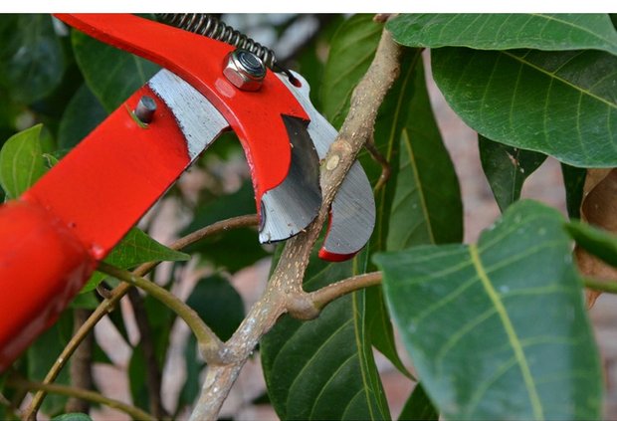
Query: how far is it the thin twig at (x=176, y=307) to the pivot bolt at (x=244, y=70)
Result: roughly 9.4 centimetres
Query: The thin twig at (x=176, y=307) and the metal spring at (x=219, y=33): which of them is farther from the lens?
Result: the metal spring
Query: width of the pivot bolt at (x=244, y=70)?
Result: roughly 1.2 centimetres
Query: How far is it from the curved cutting blade at (x=349, y=192) over to the metal spring at (x=219, y=33)?
Result: roughly 8.1 centimetres
